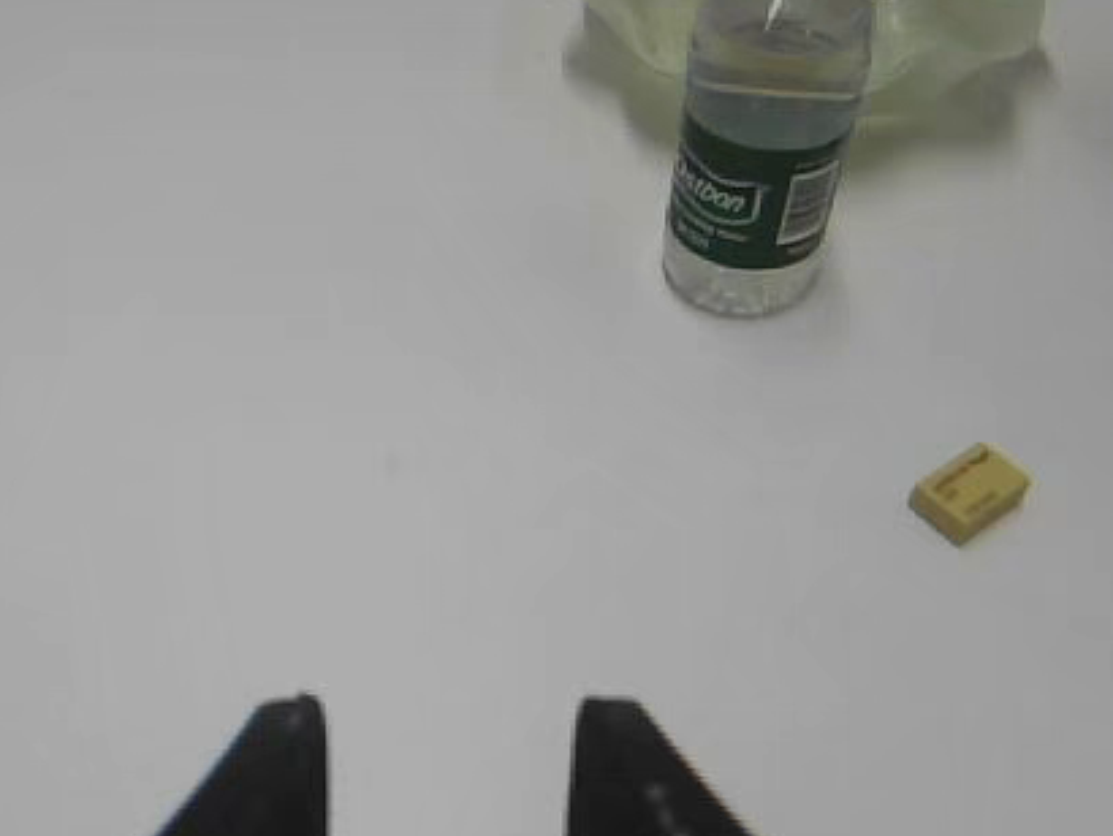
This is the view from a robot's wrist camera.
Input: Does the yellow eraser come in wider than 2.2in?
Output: no
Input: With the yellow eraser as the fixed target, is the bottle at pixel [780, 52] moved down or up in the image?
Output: down
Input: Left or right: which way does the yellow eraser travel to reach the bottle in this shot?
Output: left
